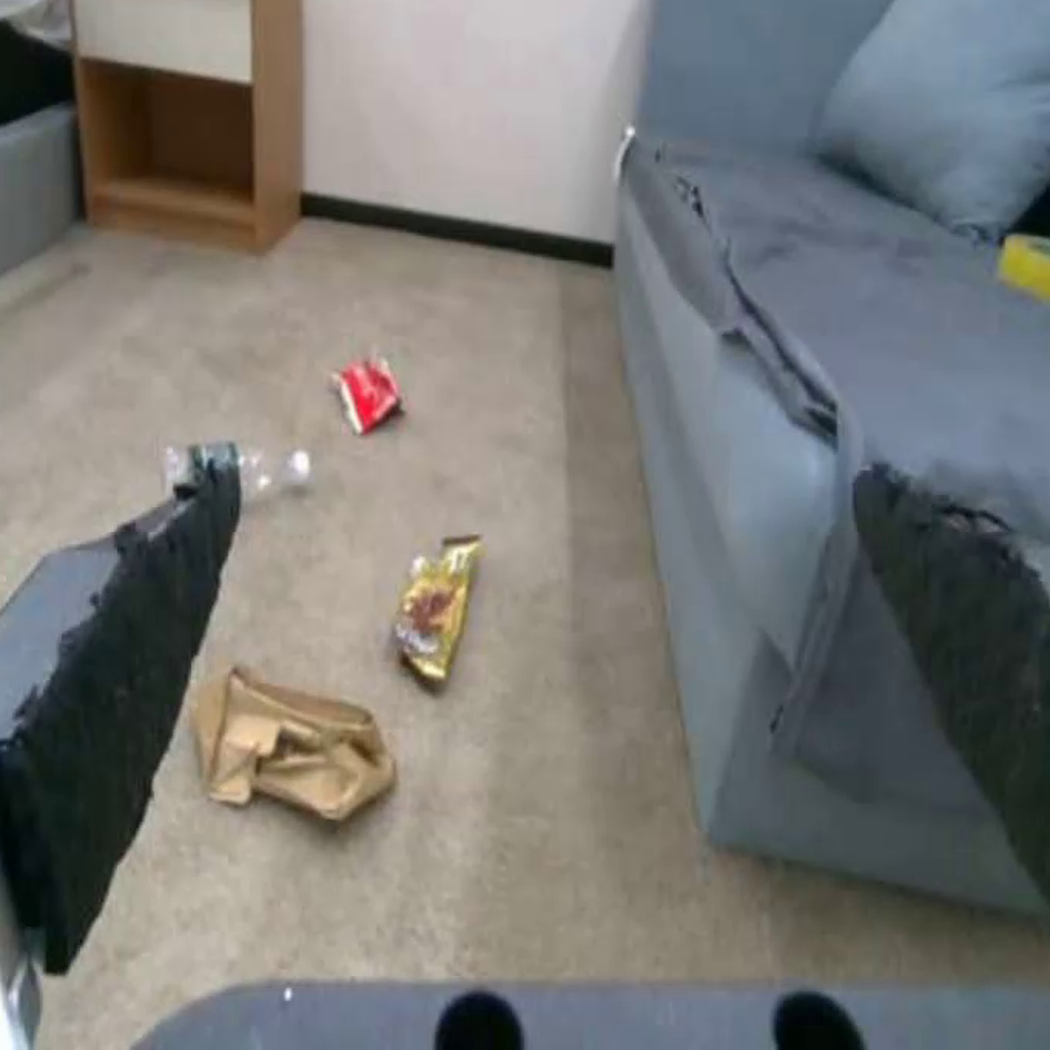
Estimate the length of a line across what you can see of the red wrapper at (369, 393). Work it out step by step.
Real span ≈ 8.5 cm
Edge pixels: (344, 406), (395, 380)
Apparent span = √((395 - 344)² + (406 - 380)²) = 57 px
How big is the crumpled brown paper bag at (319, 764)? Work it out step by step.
Real span ≈ 17.7 cm
Edge pixels: (193, 722), (388, 788)
Apparent span = √((388 - 193)² + (788 - 722)²) = 206 px
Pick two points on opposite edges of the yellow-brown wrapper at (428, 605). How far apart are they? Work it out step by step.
Real span ≈ 7.6 cm
Edge pixels: (400, 600), (465, 613)
Apparent span = √((465 - 400)² + (613 - 600)²) = 66 px
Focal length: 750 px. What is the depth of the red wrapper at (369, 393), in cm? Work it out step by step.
Depth = focal length · real span / apparent span = 750 · 8.5 / 57 = 111.8 cm
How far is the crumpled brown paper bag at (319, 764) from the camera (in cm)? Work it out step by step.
Depth = focal length · real span / apparent span = 750 · 17.7 / 206 = 64.4 cm
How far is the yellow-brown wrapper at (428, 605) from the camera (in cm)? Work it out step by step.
Depth = focal length · real span / apparent span = 750 · 7.6 / 66 = 86.4 cm
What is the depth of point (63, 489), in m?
0.938
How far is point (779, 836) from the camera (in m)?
0.657
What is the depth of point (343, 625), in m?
0.824
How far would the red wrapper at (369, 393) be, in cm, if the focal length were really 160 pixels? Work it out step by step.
Depth = focal length · real span / apparent span = 160 · 8.5 / 57 = 23.9 cm
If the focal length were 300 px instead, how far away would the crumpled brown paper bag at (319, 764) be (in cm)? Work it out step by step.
Depth = focal length · real span / apparent span = 300 · 17.7 / 206 = 25.8 cm
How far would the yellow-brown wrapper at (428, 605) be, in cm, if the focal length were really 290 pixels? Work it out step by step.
Depth = focal length · real span / apparent span = 290 · 7.6 / 66 = 33.4 cm
